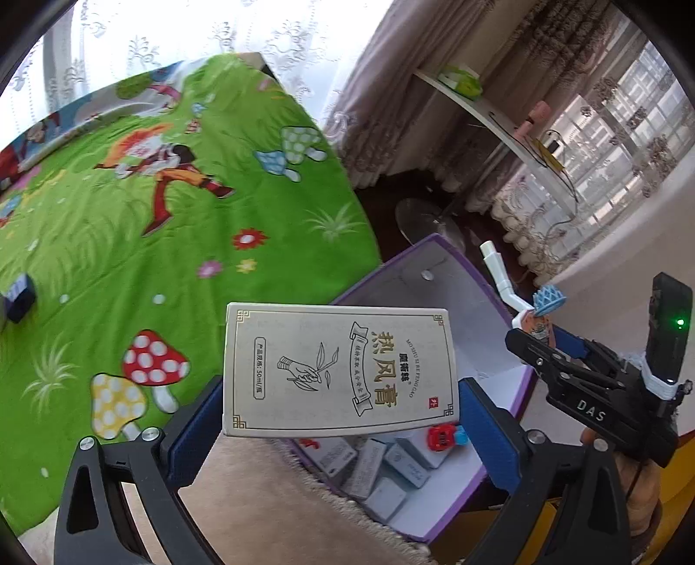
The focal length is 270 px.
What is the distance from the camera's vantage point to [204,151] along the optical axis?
29.3 cm

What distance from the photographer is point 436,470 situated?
288mm

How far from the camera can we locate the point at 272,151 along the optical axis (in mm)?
293

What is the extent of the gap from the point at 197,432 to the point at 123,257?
231 mm

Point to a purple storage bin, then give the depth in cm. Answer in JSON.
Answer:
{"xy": [439, 257], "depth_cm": 36.6}

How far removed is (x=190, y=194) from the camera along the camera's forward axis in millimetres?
257

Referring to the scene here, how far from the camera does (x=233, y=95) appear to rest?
0.283 m

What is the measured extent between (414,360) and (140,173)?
1.243ft

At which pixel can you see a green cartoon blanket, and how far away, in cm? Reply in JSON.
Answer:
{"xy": [130, 243], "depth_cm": 20.9}

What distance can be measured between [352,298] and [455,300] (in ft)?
0.658

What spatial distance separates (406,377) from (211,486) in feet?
0.443

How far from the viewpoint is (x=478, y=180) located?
992mm

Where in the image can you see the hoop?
[539,313]

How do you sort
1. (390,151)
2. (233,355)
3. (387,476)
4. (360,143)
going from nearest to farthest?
(233,355), (387,476), (360,143), (390,151)

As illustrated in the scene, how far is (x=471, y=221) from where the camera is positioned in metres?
1.536

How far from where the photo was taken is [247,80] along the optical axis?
0.264 meters

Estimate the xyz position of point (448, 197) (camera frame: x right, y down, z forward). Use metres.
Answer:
(0.634, -0.618, 1.434)

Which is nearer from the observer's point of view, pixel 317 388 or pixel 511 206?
pixel 317 388

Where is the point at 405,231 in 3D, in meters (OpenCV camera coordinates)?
(0.299, -0.331, 1.239)

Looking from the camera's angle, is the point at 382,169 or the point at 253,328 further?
the point at 382,169

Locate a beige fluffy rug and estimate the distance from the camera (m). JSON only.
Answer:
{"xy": [260, 499], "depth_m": 0.125}

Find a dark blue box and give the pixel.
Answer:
(17, 299)
